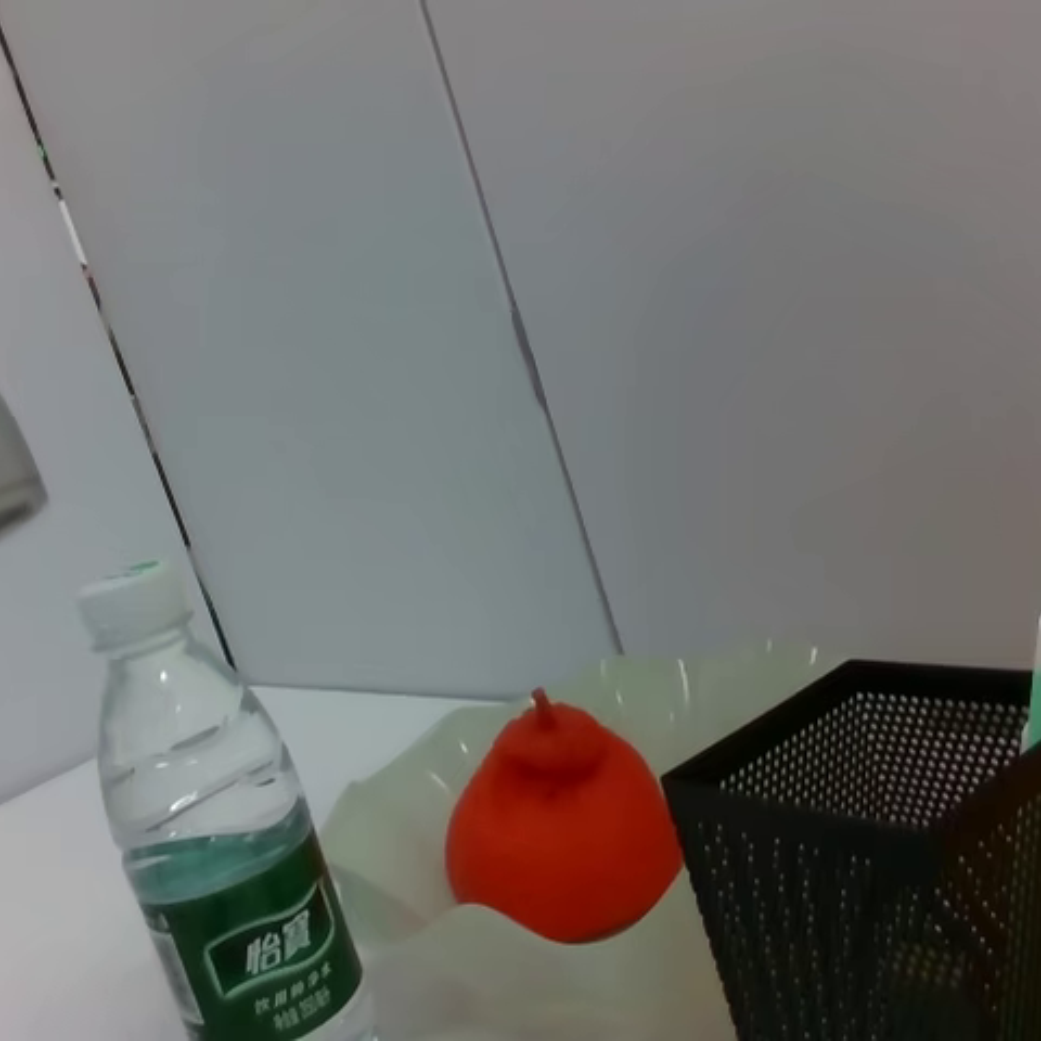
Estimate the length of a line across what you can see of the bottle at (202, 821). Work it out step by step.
Actual size ≈ 5.9 cm
Edge pixels: (118, 850), (303, 787)
Size in pixels = √((303 - 118)² + (850 - 787)²) = 195 px
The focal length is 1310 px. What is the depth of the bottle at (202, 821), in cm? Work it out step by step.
Depth = focal length · actual size / size in pixels = 1310 · 5.9 / 195 = 39.6 cm
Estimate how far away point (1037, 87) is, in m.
0.433
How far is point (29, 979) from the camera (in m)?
0.582
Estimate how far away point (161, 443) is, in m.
0.949
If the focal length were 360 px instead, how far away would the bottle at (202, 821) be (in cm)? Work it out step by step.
Depth = focal length · actual size / size in pixels = 360 · 5.9 / 195 = 10.9 cm
